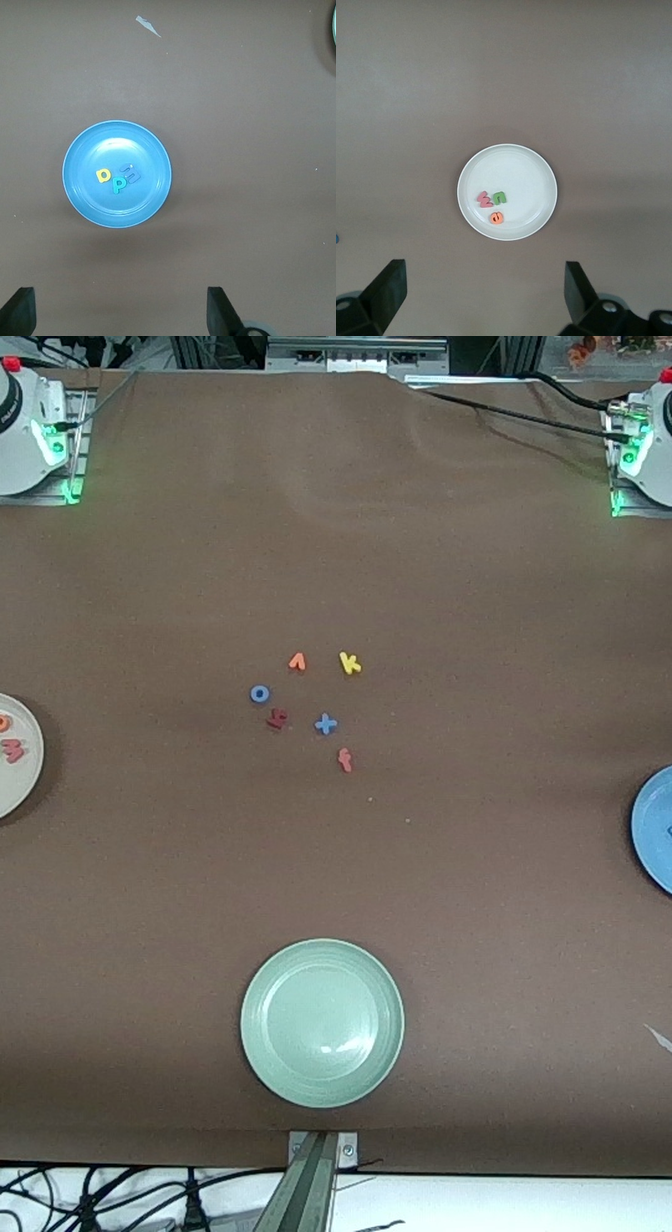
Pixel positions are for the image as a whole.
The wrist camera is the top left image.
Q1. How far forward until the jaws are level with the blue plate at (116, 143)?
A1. approx. 386 millimetres

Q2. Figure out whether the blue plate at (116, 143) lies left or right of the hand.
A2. left

